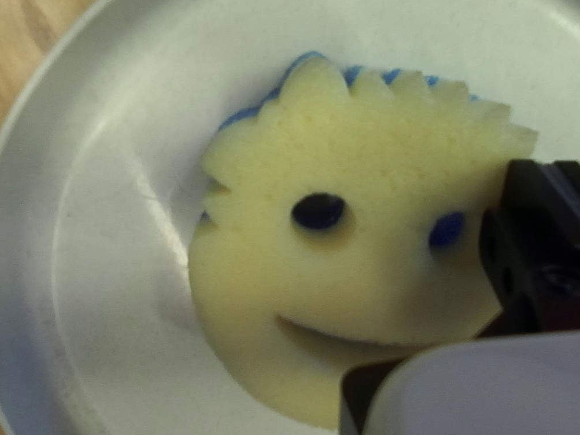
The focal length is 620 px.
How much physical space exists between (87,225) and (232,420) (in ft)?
0.284

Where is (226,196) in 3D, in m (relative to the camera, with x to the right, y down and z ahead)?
(-0.016, -0.005, 0.157)

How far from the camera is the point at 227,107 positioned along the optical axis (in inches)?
7.27

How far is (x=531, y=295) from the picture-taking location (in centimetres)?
11.0

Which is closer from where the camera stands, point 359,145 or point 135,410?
point 359,145

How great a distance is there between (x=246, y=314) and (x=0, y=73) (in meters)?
0.100

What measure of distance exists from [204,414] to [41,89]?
12.3 centimetres

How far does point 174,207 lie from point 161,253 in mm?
16

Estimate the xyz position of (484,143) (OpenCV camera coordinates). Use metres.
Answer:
(0.048, -0.018, 0.150)

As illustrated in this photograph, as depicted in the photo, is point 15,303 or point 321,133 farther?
point 15,303

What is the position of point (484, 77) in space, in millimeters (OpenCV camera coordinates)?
(59, -43, 188)

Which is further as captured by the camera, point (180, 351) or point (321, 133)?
point (180, 351)

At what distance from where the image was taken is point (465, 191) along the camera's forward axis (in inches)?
6.13

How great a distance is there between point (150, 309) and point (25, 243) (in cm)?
4.4

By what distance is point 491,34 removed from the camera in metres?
0.183

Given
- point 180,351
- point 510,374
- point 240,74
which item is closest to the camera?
point 510,374

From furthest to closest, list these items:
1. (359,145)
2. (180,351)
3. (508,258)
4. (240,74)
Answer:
(180,351) > (240,74) > (359,145) > (508,258)

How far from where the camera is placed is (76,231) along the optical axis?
0.192 meters

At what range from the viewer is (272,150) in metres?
0.153

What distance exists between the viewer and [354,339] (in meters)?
0.173

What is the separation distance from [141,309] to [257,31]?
96mm

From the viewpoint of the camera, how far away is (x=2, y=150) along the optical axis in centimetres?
16.1

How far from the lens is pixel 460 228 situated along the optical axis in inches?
6.35
